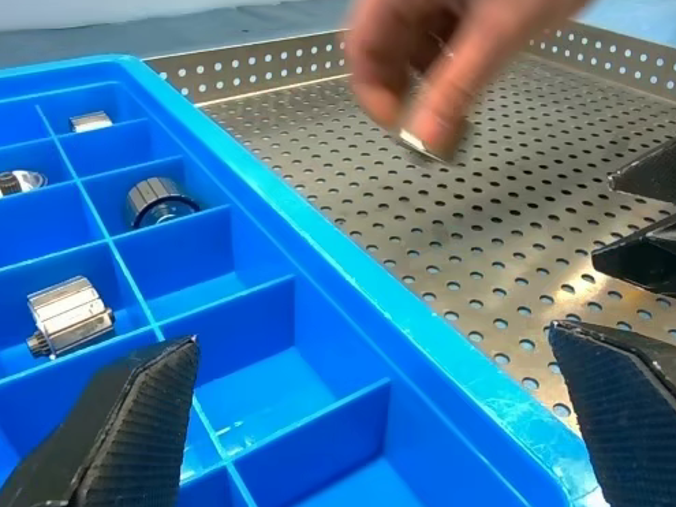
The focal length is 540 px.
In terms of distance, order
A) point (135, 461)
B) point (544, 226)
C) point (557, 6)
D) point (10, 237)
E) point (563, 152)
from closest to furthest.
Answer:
point (135, 461)
point (557, 6)
point (10, 237)
point (544, 226)
point (563, 152)

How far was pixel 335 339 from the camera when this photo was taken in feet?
0.573

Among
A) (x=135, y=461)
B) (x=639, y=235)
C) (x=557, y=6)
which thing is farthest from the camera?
(x=557, y=6)

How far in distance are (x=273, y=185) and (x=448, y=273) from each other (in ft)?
0.325

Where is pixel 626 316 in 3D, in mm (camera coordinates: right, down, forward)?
(126, 28, 238)

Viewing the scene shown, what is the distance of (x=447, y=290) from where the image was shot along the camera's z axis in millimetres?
246

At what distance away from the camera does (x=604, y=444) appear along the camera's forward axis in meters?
0.089

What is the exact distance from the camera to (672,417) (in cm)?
6.9

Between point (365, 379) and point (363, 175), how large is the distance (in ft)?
0.601

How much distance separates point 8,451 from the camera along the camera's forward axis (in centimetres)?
14.7

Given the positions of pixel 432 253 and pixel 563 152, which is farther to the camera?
pixel 563 152

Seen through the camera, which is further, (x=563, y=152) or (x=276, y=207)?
(x=563, y=152)

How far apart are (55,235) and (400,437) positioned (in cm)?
17.8

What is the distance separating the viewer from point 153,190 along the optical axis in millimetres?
234

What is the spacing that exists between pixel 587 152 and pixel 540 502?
315 mm

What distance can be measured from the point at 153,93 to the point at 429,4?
0.495 feet

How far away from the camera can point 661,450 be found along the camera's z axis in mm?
72

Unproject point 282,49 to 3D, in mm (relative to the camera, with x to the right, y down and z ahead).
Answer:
(-47, -170, 456)

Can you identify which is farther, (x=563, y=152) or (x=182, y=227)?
(x=563, y=152)

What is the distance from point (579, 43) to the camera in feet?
1.685

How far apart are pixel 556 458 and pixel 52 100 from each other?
1.019 feet

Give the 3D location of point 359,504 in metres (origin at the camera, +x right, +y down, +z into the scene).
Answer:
(0.006, 0.074, 0.157)

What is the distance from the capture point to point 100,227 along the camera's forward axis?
20.9 cm
